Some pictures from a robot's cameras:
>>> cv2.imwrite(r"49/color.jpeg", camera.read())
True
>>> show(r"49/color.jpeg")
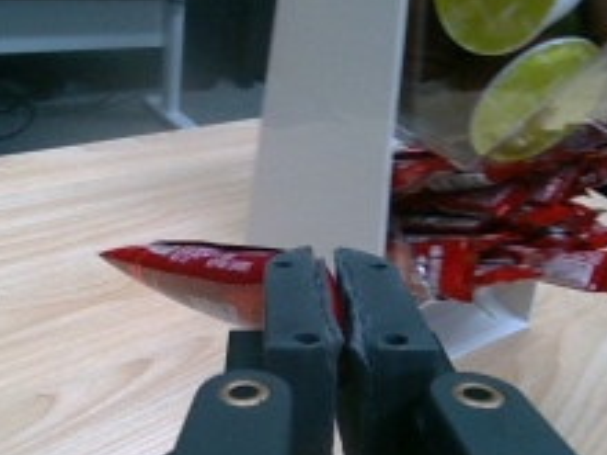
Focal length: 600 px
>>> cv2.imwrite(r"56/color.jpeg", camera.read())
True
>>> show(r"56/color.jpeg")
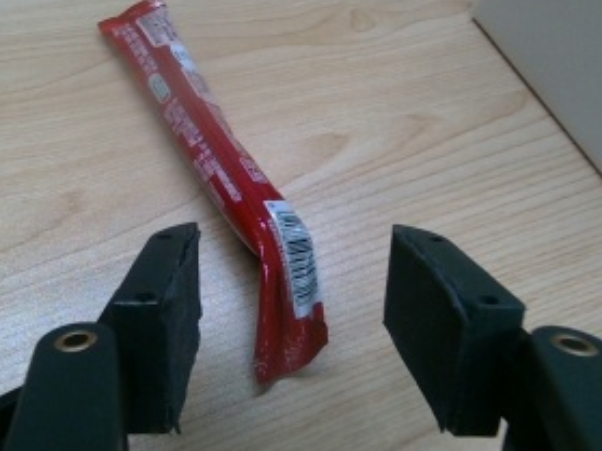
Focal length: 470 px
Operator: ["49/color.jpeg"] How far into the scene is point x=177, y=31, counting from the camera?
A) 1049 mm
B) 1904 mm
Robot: B
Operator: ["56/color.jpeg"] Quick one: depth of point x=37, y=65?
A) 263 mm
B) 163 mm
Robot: B
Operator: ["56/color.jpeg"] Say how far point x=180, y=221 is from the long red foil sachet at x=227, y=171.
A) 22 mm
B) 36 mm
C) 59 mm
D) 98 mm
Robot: A
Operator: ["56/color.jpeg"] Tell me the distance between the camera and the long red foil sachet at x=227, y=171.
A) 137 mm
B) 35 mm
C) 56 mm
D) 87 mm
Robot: A
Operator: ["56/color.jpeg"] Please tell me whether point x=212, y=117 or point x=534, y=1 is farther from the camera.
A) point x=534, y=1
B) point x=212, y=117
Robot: A
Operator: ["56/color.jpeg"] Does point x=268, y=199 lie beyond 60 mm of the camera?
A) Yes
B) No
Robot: A
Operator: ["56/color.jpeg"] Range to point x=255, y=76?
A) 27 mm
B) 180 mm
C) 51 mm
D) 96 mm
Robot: B
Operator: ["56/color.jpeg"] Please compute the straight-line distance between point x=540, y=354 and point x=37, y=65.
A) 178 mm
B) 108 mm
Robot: A
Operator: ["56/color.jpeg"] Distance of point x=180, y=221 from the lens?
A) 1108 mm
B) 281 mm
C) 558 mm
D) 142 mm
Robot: D
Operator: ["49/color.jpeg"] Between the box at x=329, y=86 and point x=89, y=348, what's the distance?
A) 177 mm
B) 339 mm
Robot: A
